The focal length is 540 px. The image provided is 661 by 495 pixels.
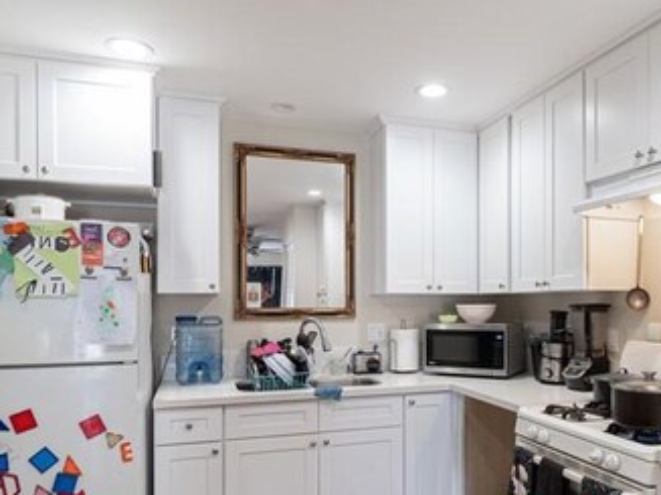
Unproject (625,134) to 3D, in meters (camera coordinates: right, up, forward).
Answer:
(1.22, 0.46, 2.12)

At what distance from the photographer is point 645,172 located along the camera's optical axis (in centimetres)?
202

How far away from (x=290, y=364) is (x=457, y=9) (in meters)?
1.87

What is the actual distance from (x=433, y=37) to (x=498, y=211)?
3.87ft

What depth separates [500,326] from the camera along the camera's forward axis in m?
3.00

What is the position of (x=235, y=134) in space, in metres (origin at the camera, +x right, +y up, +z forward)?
(-0.53, 0.66, 3.47)

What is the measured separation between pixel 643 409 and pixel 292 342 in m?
2.05

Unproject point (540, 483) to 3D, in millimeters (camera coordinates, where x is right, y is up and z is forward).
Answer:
(771, -866, 1817)

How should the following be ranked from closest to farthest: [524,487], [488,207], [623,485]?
1. [623,485]
2. [524,487]
3. [488,207]

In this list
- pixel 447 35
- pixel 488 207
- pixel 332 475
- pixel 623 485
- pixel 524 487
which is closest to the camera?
pixel 623 485

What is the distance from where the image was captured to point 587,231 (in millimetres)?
2363

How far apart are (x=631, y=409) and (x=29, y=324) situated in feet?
7.29

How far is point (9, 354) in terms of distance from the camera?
7.34 ft

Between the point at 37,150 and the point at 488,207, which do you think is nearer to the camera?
the point at 37,150

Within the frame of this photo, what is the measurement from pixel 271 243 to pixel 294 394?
1.07 meters

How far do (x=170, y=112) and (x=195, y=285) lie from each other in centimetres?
92

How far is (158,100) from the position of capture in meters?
3.10

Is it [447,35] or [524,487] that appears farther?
[447,35]

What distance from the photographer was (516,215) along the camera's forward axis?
9.57ft

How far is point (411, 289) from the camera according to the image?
3236 millimetres

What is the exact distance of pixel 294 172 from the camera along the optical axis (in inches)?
139

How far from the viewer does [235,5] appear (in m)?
2.19

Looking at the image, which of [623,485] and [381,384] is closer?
[623,485]
